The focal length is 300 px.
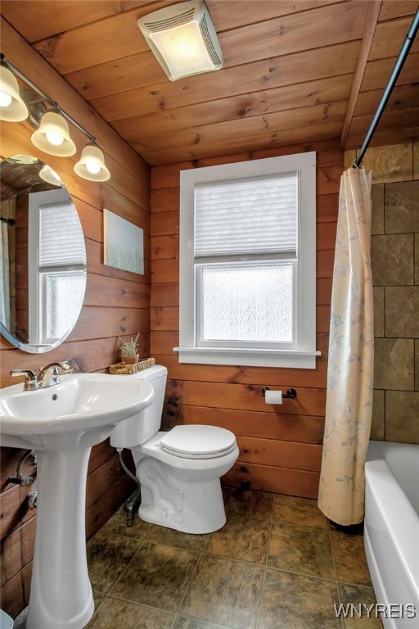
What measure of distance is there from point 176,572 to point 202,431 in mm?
617

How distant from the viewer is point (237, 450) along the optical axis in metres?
1.58

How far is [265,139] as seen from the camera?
1.85 m

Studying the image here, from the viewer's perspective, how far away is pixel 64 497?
1.04 m

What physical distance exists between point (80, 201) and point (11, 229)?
416 millimetres

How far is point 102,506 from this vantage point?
162 cm

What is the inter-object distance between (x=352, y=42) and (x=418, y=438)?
6.38 ft

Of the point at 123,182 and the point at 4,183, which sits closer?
the point at 4,183

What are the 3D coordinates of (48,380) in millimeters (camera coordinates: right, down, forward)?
(-627, 257, 1165)

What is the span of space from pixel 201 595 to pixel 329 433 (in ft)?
3.03

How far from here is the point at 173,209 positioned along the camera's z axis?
6.91 feet

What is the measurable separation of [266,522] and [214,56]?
2.27 meters

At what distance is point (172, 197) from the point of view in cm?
211

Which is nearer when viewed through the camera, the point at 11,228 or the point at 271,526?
the point at 11,228

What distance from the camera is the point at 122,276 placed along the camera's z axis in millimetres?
1821

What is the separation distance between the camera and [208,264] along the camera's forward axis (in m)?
2.04

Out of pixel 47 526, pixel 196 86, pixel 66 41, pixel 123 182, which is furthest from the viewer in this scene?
pixel 123 182

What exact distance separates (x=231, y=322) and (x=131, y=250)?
31.5 inches

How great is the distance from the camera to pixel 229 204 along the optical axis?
2.00m

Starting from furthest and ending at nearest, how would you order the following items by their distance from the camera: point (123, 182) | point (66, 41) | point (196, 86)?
point (123, 182) > point (196, 86) > point (66, 41)

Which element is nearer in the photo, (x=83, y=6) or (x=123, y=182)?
(x=83, y=6)

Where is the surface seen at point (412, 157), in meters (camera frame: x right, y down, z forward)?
(1.16, -0.89, 1.70)

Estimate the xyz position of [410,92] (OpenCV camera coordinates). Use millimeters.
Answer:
(918, -1011, 1364)
